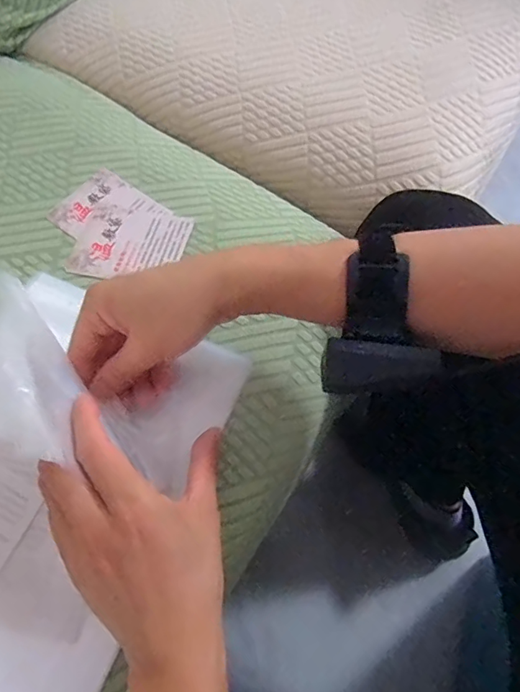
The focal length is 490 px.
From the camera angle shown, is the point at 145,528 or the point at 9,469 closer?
the point at 145,528

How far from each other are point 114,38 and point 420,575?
81.5cm

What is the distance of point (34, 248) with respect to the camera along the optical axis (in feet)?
1.41

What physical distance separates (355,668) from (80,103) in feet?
2.64

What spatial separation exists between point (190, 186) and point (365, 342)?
0.855 feet

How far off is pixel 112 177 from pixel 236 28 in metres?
0.24

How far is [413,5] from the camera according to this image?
54.9 centimetres

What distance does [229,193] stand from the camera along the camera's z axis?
1.550 ft

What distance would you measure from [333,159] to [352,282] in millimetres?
241

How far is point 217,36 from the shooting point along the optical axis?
0.53m

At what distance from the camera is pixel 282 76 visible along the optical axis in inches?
20.05

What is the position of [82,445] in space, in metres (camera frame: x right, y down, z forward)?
(-0.104, 0.058, 0.282)

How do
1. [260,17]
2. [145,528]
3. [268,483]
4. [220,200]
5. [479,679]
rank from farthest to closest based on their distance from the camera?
1. [479,679]
2. [260,17]
3. [220,200]
4. [268,483]
5. [145,528]

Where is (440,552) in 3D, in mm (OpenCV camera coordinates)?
(254, 291, 726)

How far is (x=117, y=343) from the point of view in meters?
0.32

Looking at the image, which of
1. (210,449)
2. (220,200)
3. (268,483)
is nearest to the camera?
(210,449)

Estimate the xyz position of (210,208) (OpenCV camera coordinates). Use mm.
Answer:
(-48, -131, 454)

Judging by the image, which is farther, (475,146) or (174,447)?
(475,146)

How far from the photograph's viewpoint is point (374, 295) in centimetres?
29.2

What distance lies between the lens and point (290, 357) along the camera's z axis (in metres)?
0.40

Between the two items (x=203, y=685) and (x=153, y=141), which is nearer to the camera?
(x=203, y=685)

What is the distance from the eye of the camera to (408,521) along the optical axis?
2.423 feet

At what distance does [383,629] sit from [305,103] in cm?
69.7
